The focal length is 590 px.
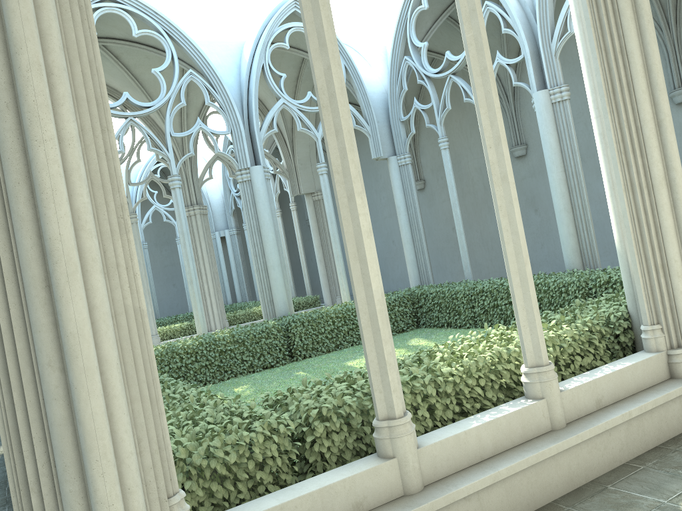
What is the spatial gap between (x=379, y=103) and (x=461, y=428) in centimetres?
1160

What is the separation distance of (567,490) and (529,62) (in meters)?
8.40

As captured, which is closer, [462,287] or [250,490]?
[250,490]

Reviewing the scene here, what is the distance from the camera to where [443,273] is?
791 inches

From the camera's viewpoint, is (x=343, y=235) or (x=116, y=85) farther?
(x=116, y=85)

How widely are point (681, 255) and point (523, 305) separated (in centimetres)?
167

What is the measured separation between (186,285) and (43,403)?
22.6 metres

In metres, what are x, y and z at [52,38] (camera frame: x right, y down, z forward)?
(-1.31, -0.98, 2.67)

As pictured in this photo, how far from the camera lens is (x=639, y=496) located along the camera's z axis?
12.1ft

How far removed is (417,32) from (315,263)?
51.2 ft

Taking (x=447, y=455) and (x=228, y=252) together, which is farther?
(x=228, y=252)

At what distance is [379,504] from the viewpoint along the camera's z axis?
3394 millimetres

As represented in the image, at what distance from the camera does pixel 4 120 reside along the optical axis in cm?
255

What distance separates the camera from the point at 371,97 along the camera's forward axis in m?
14.3

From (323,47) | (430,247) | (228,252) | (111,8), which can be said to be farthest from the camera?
(228,252)

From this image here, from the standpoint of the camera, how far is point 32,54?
2544 mm

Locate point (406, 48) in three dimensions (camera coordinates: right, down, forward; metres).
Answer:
(1.55, -4.89, 13.97)

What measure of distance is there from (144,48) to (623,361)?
11862 mm

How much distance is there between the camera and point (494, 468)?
11.9 ft

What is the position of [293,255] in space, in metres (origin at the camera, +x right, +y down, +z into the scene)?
(-2.43, -0.02, 30.11)

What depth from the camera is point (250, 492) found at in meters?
3.54

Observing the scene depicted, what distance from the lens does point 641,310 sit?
16.1 ft

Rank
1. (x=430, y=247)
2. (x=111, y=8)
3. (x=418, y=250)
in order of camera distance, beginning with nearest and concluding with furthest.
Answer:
(x=111, y=8)
(x=418, y=250)
(x=430, y=247)
